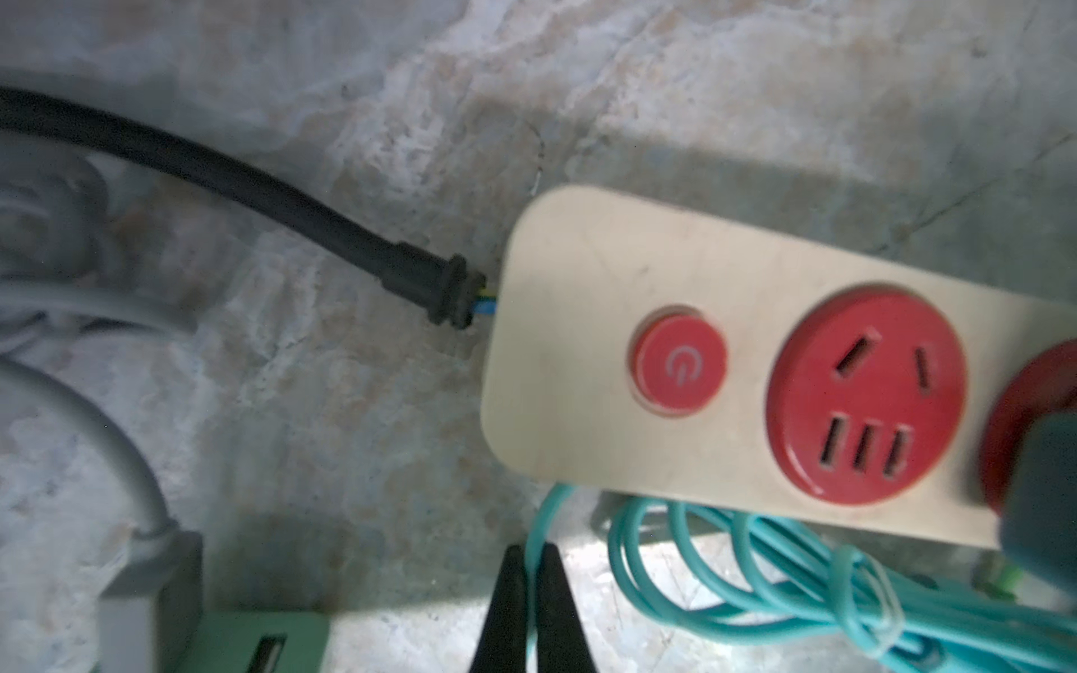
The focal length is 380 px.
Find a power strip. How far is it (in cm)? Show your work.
Location: (719, 363)
Edge pixels: (738, 509), (805, 240)
Apparent size = √((805 − 738)² + (509 − 240)²) = 277 px
Real size ≈ 4.7 cm
Distance = focal length × real size / apparent size = 380 × 4.7 / 277 = 6.4 cm
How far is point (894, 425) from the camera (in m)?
0.069
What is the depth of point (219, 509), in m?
0.092
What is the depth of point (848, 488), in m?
0.070
